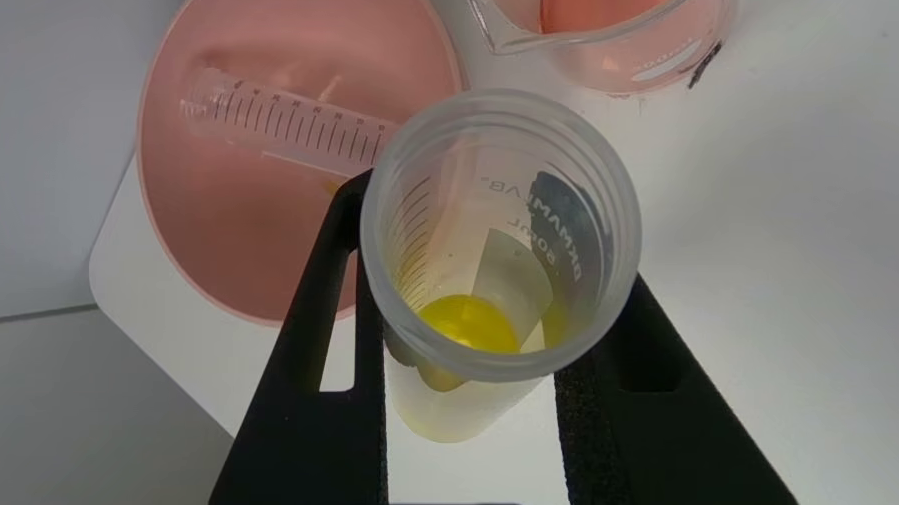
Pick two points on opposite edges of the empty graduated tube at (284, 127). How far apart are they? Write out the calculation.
True size ≈ 2.8 cm
Edges: (276, 157), (294, 95)
Size in pixels = sqrt((294 - 276)^2 + (157 - 95)^2) = 65 px
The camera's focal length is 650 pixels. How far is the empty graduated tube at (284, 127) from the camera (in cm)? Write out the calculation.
Distance = focal length * true size / size in pixels = 650 * 2.8 / 65 = 28.0 cm
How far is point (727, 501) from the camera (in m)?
0.066
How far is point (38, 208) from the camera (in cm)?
34.6
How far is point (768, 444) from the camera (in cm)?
25.0
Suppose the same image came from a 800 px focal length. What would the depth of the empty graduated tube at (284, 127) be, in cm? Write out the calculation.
Distance = focal length * true size / size in pixels = 800 * 2.8 / 65 = 34.5 cm
